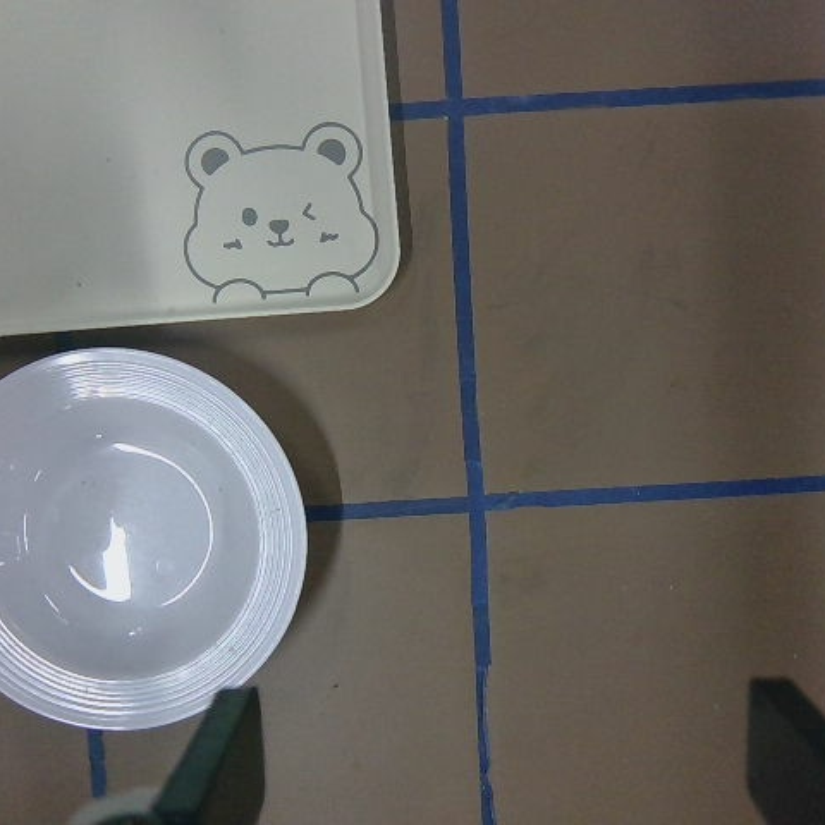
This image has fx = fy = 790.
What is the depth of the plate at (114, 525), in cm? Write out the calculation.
True size ~ 22.4 cm
Edge pixels: (113, 349), (113, 727)
Apparent size = 727 - 349 = 378 px
Distance = focal length * true size / apparent size = 790 * 22.4 / 378 = 46.8 cm
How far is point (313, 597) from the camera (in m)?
0.493
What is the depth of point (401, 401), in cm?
48.5
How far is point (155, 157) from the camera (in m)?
0.470
